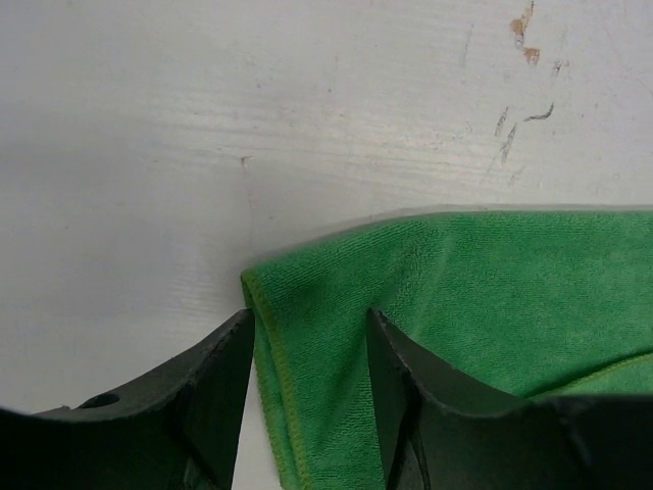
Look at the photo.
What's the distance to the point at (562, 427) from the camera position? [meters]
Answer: 0.03
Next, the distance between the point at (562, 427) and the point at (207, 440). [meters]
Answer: 0.07
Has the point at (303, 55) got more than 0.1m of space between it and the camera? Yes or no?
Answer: Yes.
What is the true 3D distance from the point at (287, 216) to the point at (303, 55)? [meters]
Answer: 0.07
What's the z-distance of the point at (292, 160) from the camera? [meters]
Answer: 0.18
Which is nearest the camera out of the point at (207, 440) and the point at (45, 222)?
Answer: point at (207, 440)
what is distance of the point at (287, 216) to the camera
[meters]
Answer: 0.18
